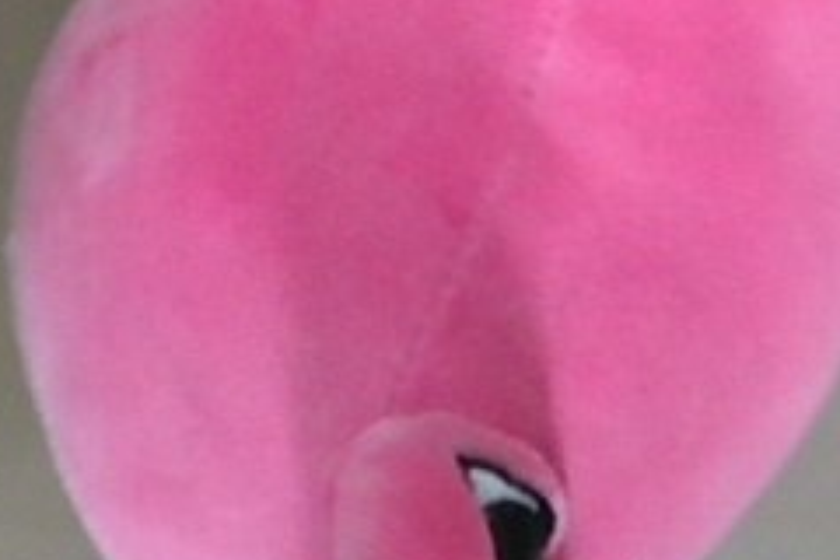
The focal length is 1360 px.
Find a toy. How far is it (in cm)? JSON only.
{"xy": [509, 145], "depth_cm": 18.9}
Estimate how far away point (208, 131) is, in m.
0.191
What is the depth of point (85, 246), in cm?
19.6
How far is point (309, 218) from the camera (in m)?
0.183
